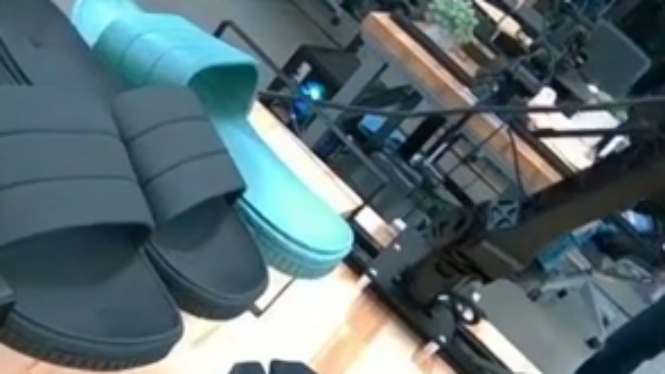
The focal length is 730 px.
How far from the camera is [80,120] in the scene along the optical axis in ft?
1.016

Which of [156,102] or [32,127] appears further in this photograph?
[156,102]

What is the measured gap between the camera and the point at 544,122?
2.220m

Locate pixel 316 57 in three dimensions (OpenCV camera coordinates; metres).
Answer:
(-0.069, -0.476, 2.810)

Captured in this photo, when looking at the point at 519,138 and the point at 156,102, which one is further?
the point at 519,138

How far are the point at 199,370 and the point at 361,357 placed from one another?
0.228 meters

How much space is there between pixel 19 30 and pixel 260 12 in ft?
13.475

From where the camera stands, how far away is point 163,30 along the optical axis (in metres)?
0.459

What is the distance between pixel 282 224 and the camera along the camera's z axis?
1.433 ft

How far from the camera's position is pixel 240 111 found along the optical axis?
487 mm

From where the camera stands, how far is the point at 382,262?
0.887 meters

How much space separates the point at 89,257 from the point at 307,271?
16.8 centimetres

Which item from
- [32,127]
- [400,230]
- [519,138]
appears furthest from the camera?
[519,138]

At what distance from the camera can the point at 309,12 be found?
4946mm

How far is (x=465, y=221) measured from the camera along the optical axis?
33.55 inches

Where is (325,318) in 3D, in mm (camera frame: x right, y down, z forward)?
(-8, 137, 757)

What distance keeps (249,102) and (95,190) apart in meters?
0.208

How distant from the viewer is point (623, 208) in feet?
2.434

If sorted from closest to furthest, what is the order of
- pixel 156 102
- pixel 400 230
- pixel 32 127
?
pixel 32 127 < pixel 156 102 < pixel 400 230

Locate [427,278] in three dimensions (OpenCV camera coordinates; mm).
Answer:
(106, 106, 865)

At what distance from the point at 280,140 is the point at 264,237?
1.991ft

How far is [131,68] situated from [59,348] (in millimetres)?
226
